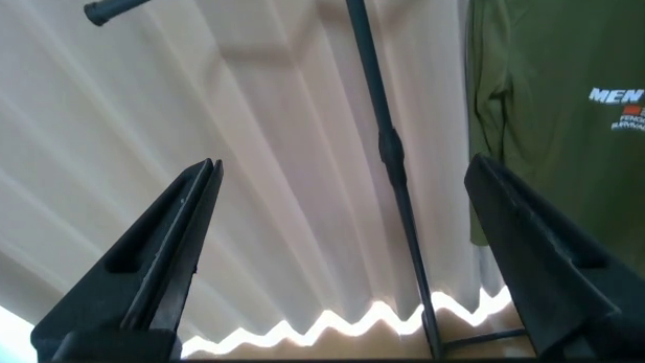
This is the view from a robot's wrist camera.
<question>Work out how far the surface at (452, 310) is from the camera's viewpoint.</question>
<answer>1.078 m</answer>
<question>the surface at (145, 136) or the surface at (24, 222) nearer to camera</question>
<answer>the surface at (145, 136)</answer>
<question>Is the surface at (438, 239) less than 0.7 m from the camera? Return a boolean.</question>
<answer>false</answer>
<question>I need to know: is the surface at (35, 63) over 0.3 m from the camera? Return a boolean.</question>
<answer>true</answer>
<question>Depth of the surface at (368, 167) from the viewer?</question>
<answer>0.698 m</answer>
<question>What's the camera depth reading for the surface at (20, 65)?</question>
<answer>0.544 m</answer>
